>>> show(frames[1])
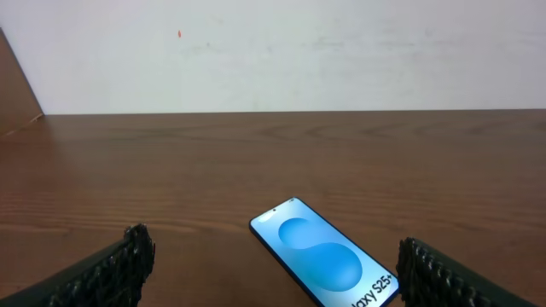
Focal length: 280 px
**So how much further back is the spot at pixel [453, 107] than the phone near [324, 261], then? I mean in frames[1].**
The gap is 0.331 metres.

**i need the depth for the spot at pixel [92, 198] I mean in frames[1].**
The depth is 0.375 metres.

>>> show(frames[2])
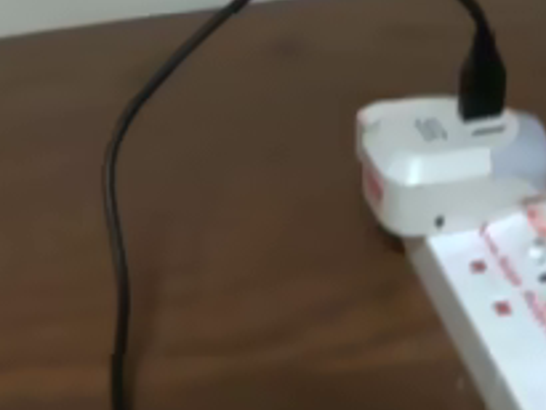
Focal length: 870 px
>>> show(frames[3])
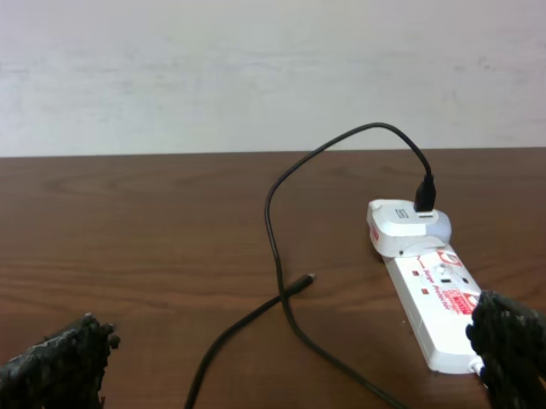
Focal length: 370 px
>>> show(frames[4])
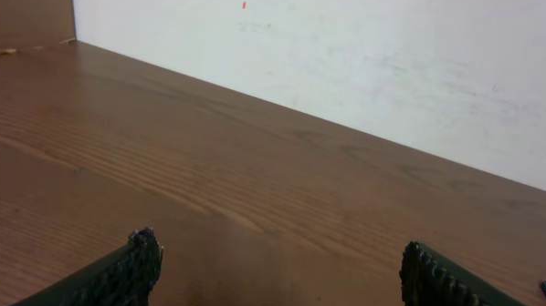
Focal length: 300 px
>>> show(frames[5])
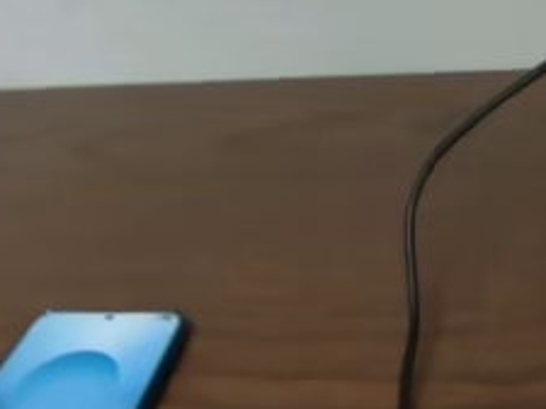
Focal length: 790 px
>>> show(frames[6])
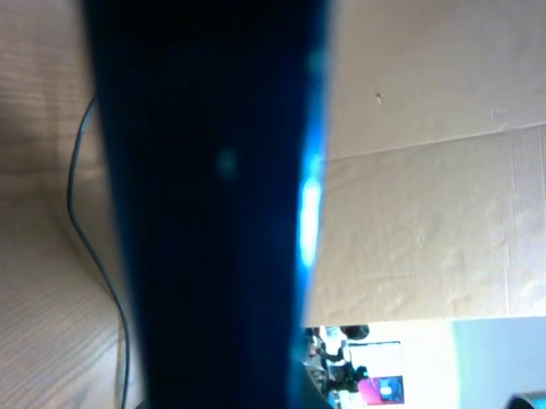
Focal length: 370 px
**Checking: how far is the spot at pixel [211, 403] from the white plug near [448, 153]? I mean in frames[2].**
Around 0.130 metres.

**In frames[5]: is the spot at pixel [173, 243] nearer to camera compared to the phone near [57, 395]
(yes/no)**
no

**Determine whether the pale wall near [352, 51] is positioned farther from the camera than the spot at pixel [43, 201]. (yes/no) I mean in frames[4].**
yes

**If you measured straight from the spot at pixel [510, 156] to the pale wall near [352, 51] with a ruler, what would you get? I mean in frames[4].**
Around 0.383 metres, point to point.

